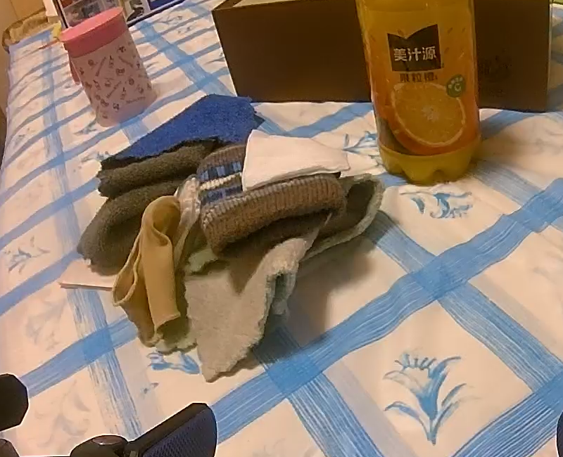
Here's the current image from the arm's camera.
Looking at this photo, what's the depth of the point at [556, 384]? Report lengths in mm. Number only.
248

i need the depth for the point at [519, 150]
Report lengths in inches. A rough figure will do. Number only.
16

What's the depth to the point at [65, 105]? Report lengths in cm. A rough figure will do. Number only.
79

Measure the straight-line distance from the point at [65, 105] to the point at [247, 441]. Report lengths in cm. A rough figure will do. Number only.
69

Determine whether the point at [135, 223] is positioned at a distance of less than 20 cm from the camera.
no

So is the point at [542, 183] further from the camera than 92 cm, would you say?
no

